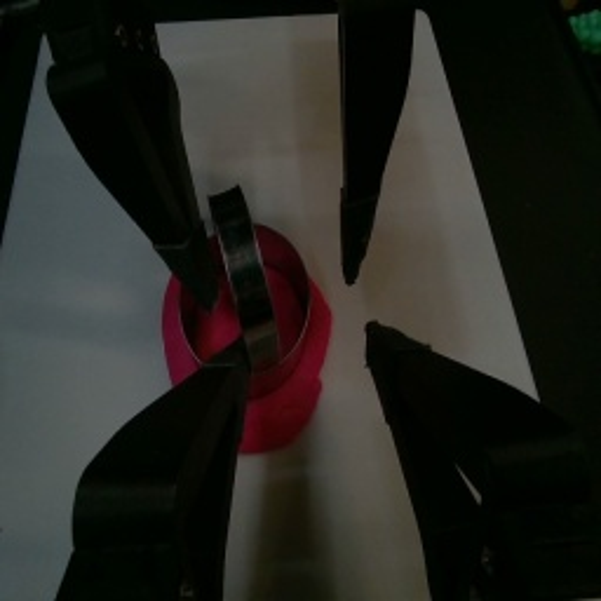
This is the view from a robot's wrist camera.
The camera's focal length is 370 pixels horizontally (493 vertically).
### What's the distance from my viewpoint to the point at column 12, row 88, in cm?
19.1

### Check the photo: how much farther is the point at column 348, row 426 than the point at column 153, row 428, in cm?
6.4

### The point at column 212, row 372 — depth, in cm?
11.9

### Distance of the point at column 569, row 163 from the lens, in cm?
19.7

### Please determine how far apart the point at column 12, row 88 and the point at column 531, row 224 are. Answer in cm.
27.5

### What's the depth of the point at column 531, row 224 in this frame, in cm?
18.6

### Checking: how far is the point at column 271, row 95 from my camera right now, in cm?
19.6

